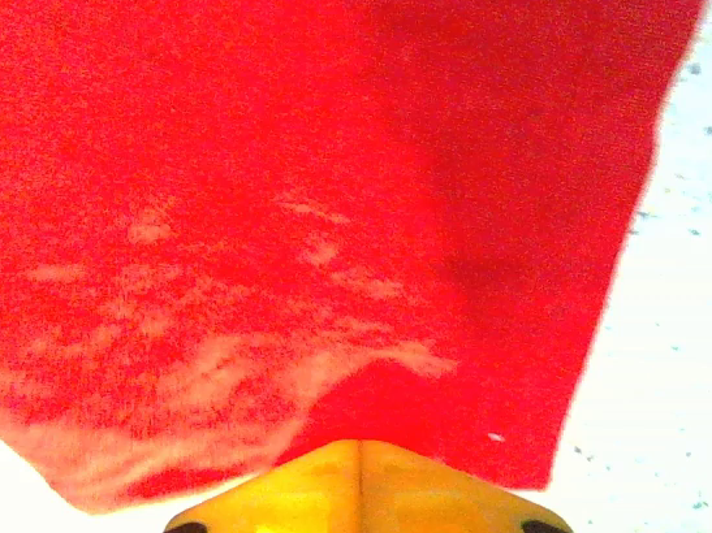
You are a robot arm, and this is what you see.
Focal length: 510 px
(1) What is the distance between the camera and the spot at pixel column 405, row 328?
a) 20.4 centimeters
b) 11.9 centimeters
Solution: b) 11.9 centimeters
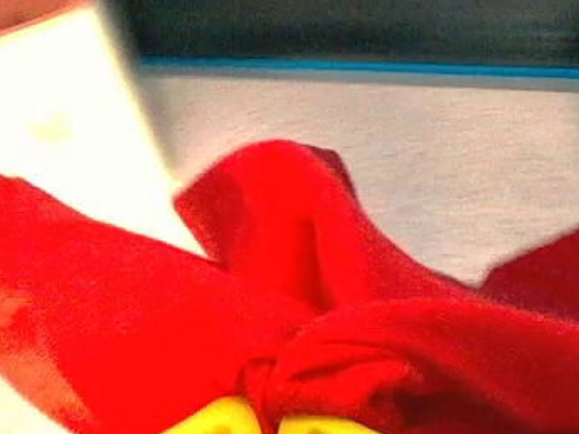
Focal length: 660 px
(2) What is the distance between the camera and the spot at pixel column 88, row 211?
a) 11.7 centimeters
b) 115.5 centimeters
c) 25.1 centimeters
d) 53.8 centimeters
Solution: d) 53.8 centimeters
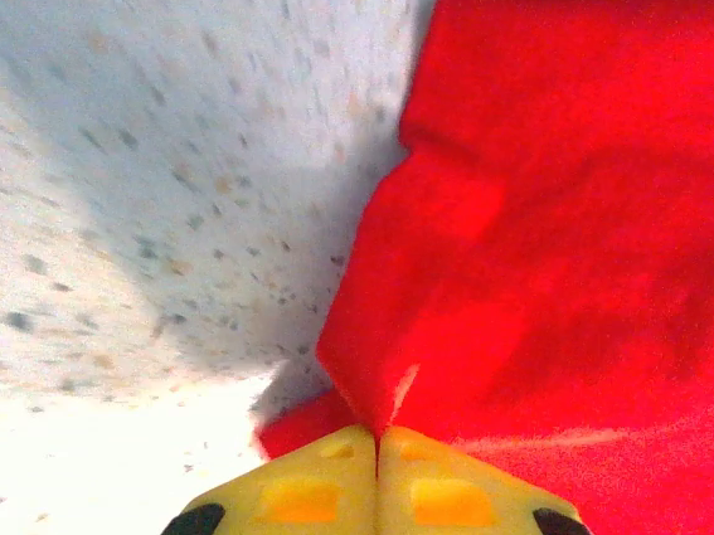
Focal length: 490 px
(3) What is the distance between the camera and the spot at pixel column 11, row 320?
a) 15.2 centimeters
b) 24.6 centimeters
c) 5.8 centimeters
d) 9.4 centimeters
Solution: d) 9.4 centimeters
